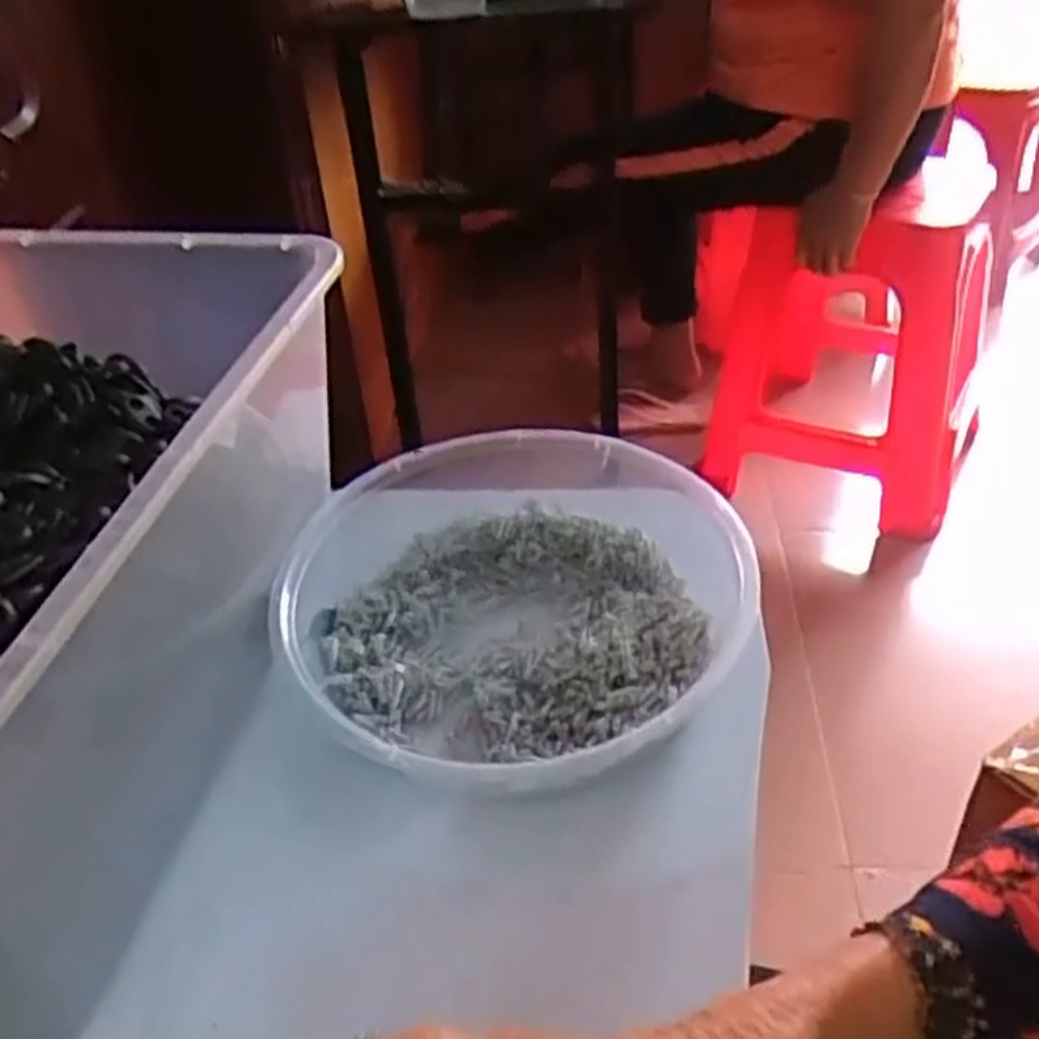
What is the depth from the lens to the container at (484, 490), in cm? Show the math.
Edge pixels: (268, 612), (760, 612)
True span parallel to the image plane ≈ 19.9 cm
Span in the image = 760 − 268 = 492 px
Focal length ≈ 980 px
Depth = focal length × true span / span in the image = 980 × 19.9 / 492 = 39.6 cm
